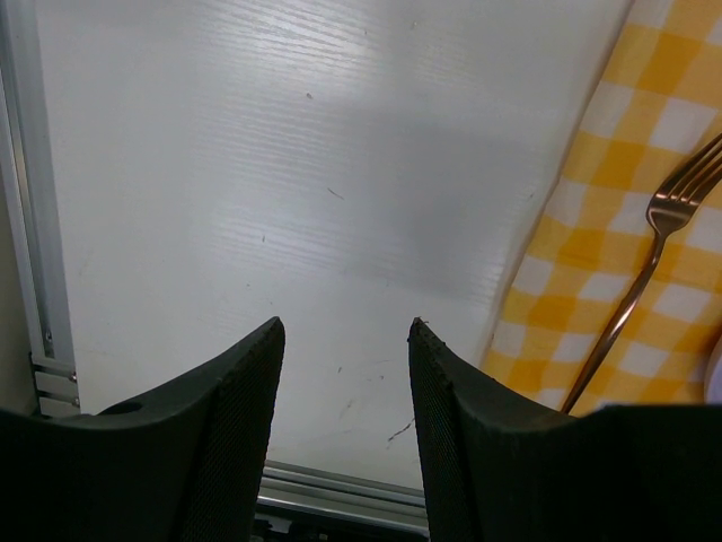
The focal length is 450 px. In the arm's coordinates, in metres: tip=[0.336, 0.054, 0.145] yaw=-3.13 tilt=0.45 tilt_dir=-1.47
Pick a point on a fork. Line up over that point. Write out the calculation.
Fork: at (672, 206)
Spot straight below the gripper: (362, 209)
Gap right in the image ≈ 0.181 m
Gap up in the image ≈ 0.008 m
Image right, in the arm's axes = (cos(yaw), sin(yaw)) = (cos(-3.13), sin(-3.13)) = (-1.000, -0.012)
Image up, in the arm's axes = (-sin(yaw), cos(yaw)) = (0.012, -1.000)
Move = gap right × image right + gap up × image up = 0.181 × (-1.000, -0.012) + 0.008 × (0.012, -1.000) = (-0.181, -0.010) m
Goal = tip + move = (0.336, 0.054) + (-0.181, -0.010) = (0.155, 0.044) m
Length of the move = √((-0.181)² + (-0.010)²) = 0.181 m
Lined up before moving (within 0.02 m)? 0.181 ≥ 0.02, so no
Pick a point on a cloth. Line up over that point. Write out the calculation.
Cloth: at (652, 110)
Spot straight below the gripper: (362, 209)
Gap right in the image ≈ 0.151 m
Gap up in the image ≈ 0.060 m
Image right, in the arm's axes = (cos(yaw), sin(yaw)) = (cos(-3.13), sin(-3.13)) = (-1.000, -0.012)
Image up, in the arm's axes = (-sin(yaw), cos(yaw)) = (0.012, -1.000)
Move = gap right × image right + gap up × image up = 0.151 × (-1.000, -0.012) + 0.060 × (0.012, -1.000) = (-0.150, -0.062) m
Goal = tip + move = (0.336, 0.054) + (-0.150, -0.062) = (0.186, -0.008) m
Length of the move = √((-0.150)² + (-0.062)²) = 0.162 m
Lined up before moving (within 0.02 m)? 0.162 ≥ 0.02, so no
